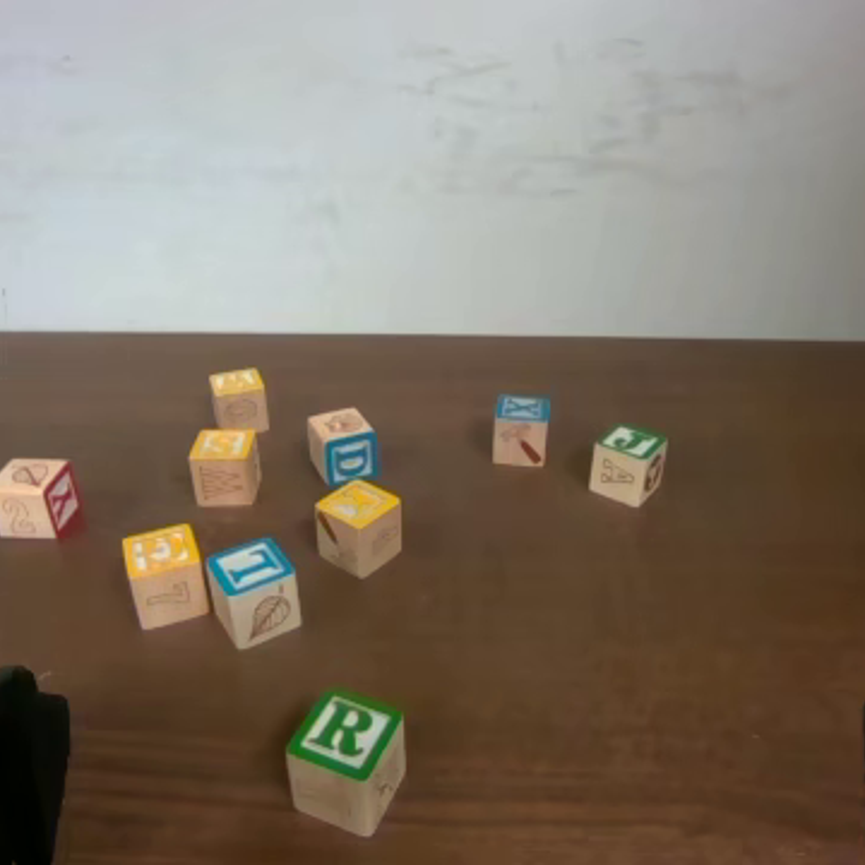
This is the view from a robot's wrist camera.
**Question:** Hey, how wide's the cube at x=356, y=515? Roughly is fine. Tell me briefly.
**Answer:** Maybe 4 centimeters.

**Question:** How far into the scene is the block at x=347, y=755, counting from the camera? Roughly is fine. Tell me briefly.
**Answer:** Approximately 25 centimeters.

